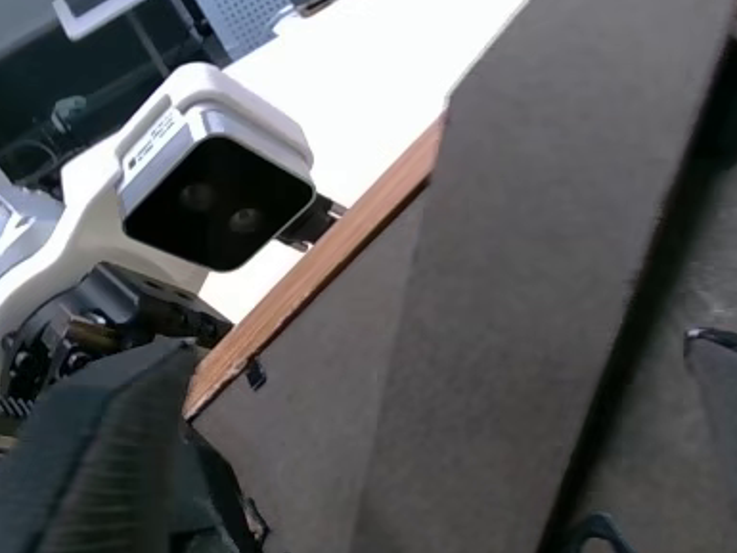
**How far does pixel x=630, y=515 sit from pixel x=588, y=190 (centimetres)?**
4.9 centimetres.

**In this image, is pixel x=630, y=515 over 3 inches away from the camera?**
Yes.

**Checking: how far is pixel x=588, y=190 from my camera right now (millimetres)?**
118 millimetres.

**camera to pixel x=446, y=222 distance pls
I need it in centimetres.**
12.6 centimetres.

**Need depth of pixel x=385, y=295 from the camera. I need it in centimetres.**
14.2 centimetres.

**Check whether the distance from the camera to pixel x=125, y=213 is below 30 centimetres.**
Yes.

